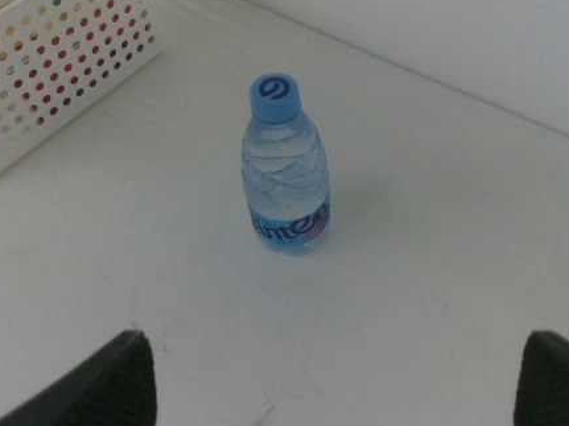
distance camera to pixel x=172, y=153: 558 millimeters.
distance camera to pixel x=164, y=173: 545 millimeters.
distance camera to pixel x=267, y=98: 365 millimeters.
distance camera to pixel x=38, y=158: 561 millimeters.
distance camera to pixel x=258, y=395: 425 millimeters.
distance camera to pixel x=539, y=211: 503 millimeters.
